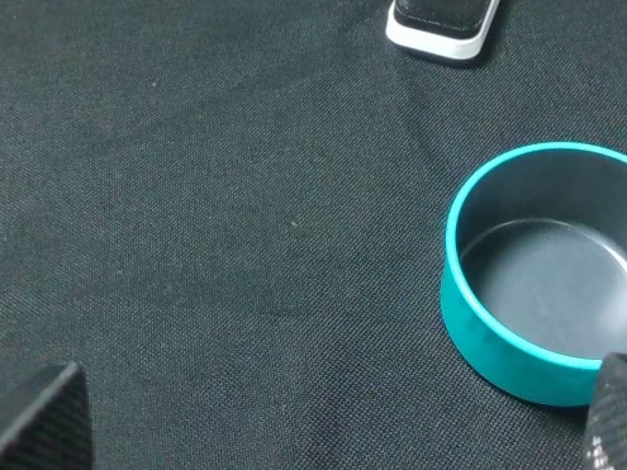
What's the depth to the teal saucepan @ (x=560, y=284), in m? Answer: Approximately 0.371 m
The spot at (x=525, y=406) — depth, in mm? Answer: Approximately 344 mm
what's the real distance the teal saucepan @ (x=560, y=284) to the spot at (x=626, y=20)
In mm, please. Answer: Approximately 187 mm
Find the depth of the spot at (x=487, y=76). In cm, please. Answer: Approximately 44.2 cm
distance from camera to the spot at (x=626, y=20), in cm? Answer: Approximately 46.0 cm
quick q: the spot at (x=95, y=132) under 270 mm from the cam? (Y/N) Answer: N
